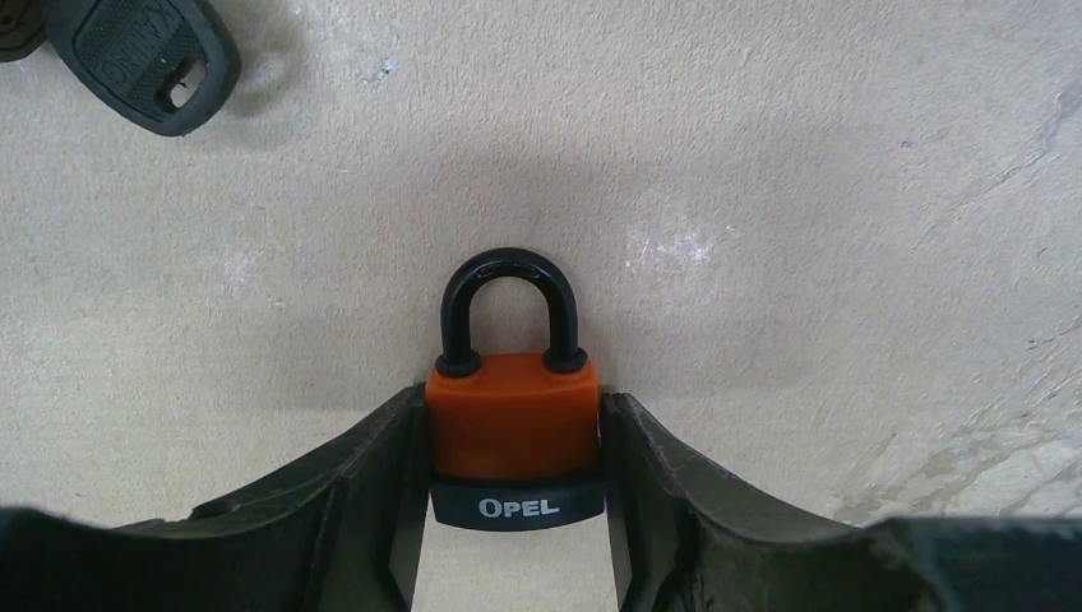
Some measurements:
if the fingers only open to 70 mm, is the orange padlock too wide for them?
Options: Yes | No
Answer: No
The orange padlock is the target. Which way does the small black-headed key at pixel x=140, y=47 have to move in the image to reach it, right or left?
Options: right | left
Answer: right
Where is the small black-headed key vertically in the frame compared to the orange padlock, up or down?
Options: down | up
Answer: up
